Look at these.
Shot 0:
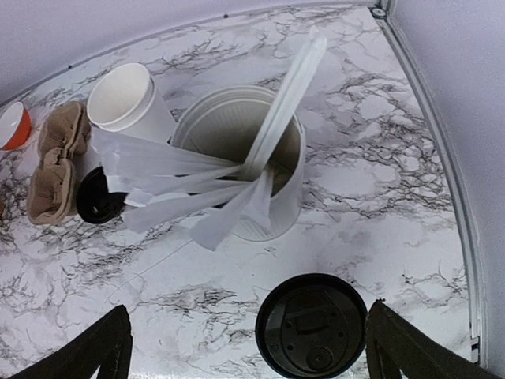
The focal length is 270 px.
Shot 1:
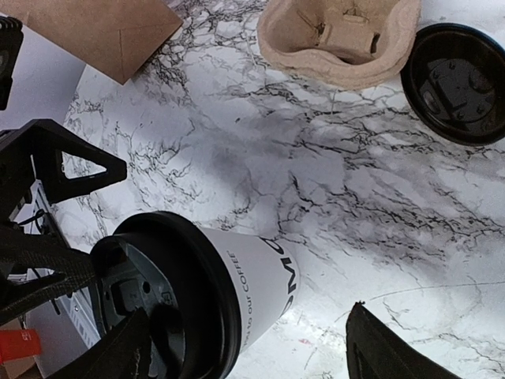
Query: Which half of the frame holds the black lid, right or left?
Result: right
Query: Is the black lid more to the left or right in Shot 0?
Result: left
